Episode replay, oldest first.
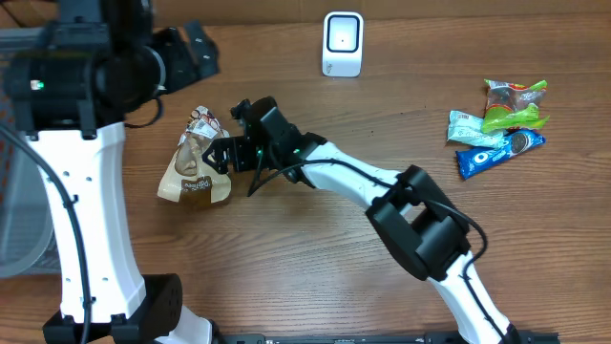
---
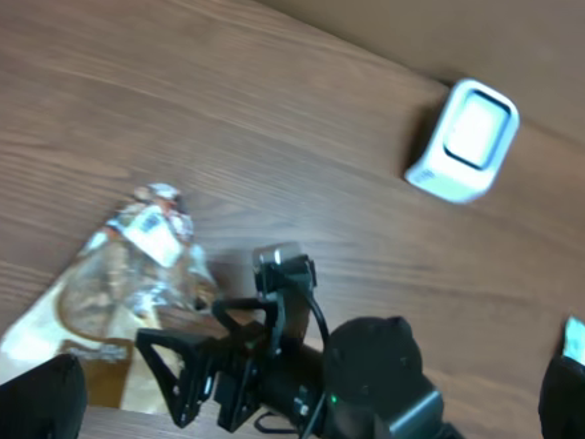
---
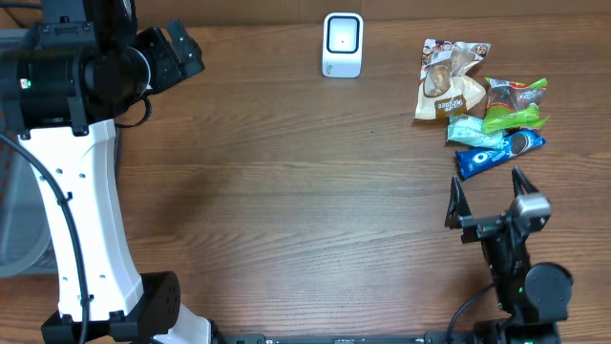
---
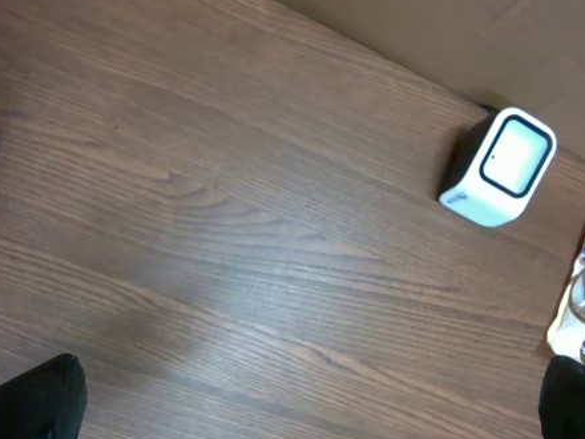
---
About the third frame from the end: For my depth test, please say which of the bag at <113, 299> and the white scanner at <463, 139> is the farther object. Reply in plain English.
It's the white scanner.
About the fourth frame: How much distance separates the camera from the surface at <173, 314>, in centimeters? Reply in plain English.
44.4 cm, roughly.
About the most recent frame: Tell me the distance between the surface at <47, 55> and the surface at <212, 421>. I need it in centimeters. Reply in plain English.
Approximately 41.4 cm.
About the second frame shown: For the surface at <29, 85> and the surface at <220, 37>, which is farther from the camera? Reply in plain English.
Farther: the surface at <220, 37>
